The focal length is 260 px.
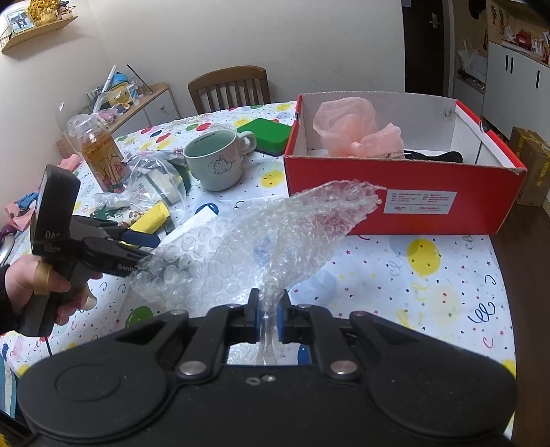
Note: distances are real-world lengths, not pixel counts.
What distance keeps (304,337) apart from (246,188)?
1.001 ft

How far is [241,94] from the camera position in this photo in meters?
1.172

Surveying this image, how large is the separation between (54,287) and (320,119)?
0.350 m

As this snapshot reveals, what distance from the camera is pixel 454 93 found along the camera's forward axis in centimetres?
195.4

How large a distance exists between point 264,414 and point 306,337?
0.057 metres

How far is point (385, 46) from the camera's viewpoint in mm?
895

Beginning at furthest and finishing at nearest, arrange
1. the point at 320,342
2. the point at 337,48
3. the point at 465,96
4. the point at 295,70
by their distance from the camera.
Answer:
the point at 465,96, the point at 295,70, the point at 337,48, the point at 320,342

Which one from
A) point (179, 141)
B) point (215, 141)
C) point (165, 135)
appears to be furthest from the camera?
point (165, 135)

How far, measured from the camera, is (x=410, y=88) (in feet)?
7.227

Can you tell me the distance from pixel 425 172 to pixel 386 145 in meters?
0.100

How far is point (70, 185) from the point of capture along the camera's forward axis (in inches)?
6.22

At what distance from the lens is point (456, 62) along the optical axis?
1.689 m

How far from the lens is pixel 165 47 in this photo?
986 millimetres

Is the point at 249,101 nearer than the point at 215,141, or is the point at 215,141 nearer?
the point at 215,141

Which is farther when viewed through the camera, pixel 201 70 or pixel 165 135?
pixel 201 70

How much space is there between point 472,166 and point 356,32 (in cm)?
114.8

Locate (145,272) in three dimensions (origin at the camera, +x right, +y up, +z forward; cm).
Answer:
(-10.8, -3.3, 20.3)

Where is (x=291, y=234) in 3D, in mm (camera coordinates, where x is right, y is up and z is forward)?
(13, 0, 157)

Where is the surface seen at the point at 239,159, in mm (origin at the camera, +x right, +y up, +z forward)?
(-45, 111, 368)

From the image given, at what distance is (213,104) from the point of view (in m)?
1.226

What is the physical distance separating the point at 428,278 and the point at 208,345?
239 millimetres

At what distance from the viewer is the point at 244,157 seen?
44.5 centimetres

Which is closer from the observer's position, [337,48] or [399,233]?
[399,233]
